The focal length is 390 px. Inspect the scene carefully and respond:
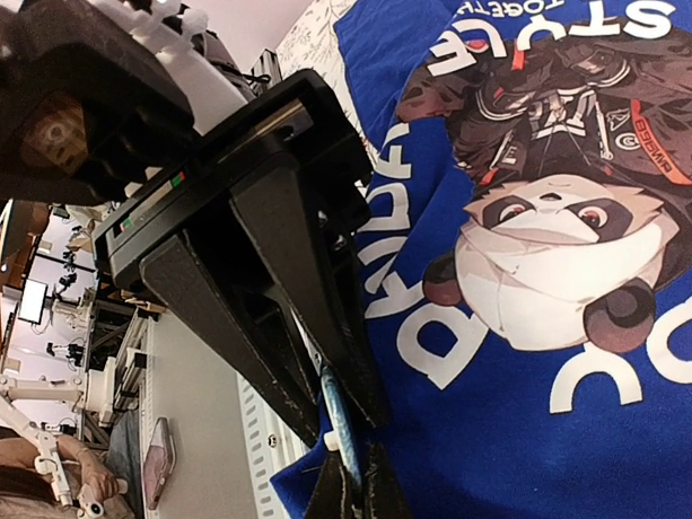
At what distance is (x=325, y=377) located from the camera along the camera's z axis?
102mm

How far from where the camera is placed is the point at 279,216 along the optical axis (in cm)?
10.3

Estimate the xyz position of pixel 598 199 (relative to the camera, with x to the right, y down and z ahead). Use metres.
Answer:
(0.102, -0.025, 0.132)

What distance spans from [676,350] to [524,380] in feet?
0.20

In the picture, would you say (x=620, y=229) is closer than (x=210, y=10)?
Yes

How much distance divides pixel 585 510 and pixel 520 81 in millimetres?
204

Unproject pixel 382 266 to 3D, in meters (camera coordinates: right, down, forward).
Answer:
(0.017, 0.003, 0.180)

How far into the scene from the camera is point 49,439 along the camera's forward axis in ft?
2.22

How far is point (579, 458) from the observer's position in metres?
0.11

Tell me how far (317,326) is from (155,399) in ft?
1.92

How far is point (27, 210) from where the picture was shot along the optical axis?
739 mm

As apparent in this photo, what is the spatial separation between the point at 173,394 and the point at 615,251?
53.3 cm

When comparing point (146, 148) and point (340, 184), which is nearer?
point (146, 148)

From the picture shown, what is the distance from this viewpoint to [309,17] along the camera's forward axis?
1.618 ft

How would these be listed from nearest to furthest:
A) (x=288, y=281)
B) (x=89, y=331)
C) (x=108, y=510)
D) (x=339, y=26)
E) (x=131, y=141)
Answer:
1. (x=131, y=141)
2. (x=288, y=281)
3. (x=339, y=26)
4. (x=108, y=510)
5. (x=89, y=331)

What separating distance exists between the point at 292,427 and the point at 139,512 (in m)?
0.94

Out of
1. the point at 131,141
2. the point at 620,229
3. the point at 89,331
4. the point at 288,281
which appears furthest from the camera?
the point at 89,331

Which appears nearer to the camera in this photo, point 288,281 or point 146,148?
point 146,148

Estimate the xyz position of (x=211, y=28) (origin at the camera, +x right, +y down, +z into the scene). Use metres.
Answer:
(-0.233, -0.397, 0.555)

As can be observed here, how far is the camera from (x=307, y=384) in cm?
10.4

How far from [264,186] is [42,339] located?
12.493 ft

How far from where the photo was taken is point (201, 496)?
1.135ft

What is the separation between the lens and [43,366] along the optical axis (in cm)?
262.0
